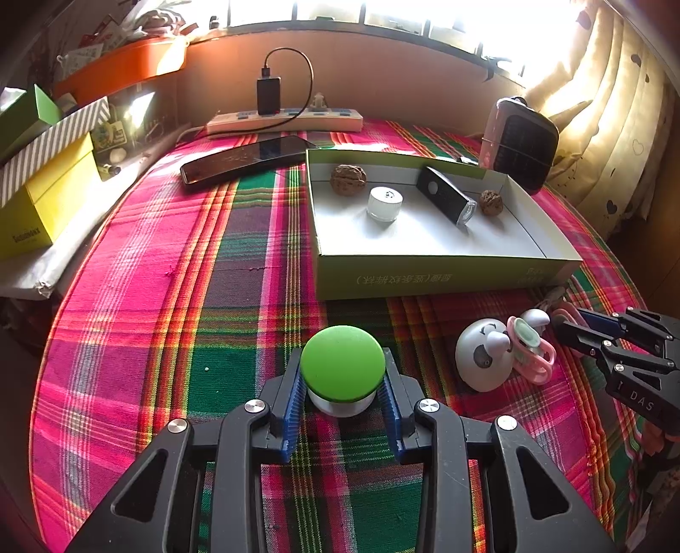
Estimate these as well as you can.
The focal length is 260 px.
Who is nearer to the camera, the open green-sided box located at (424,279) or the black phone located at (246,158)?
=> open green-sided box
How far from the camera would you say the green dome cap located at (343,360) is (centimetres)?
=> 9.9
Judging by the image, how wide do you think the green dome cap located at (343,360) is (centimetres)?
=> 3.3
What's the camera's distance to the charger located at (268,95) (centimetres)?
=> 32.1
